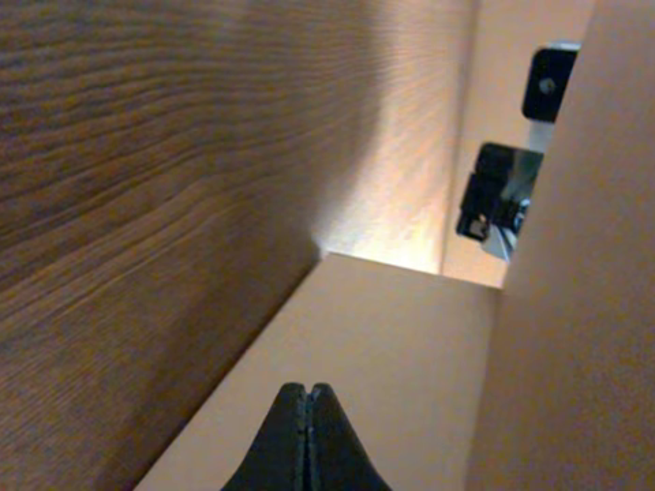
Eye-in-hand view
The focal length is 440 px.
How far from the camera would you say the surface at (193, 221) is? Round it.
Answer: Roughly 0.15 m
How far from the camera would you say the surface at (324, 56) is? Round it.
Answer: Roughly 0.22 m
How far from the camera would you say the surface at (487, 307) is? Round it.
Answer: Roughly 0.22 m
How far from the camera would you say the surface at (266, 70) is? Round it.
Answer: Roughly 0.18 m
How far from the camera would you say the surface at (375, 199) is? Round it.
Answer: Roughly 0.36 m
